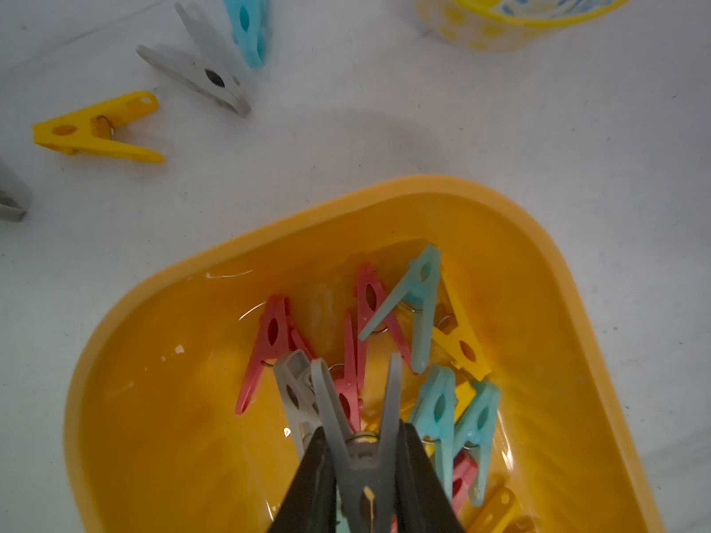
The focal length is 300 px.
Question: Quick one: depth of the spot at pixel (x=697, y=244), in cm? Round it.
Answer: approx. 16 cm

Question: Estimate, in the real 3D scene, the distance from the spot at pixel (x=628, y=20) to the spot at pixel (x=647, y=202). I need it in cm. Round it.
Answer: approx. 9 cm

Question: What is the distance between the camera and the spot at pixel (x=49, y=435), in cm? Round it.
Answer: approx. 15 cm

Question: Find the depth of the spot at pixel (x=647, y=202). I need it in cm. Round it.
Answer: approx. 16 cm

